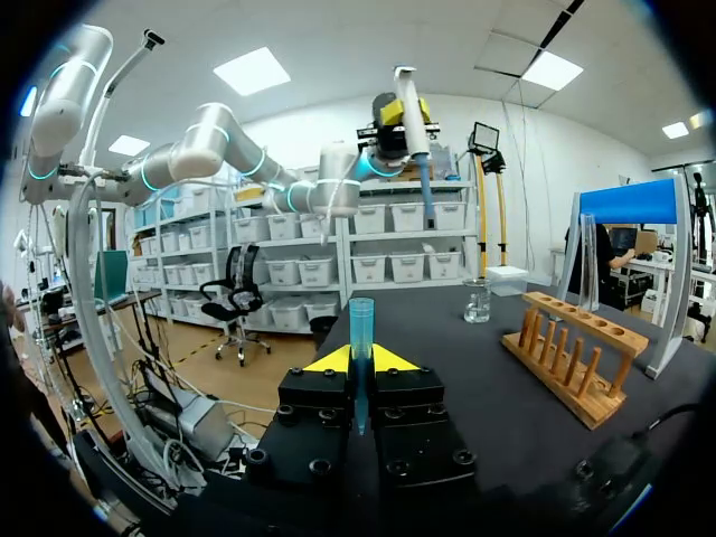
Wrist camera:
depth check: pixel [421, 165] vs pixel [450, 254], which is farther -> Out of pixel [421, 165] and pixel [450, 254], the one further from the camera is pixel [450, 254].
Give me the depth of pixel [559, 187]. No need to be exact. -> By my estimate, pixel [559, 187] is 2.1 metres from the camera.
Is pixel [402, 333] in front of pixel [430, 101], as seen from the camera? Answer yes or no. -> yes
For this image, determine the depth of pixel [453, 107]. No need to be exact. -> The z-distance from the camera to pixel [453, 107] is 2.2 metres.
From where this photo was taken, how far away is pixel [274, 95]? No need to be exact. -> From the lens, pixel [274, 95] is about 2.1 metres away.
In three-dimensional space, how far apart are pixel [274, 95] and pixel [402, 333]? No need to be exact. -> distance from pixel [274, 95] to pixel [402, 333] is roughly 2.8 metres
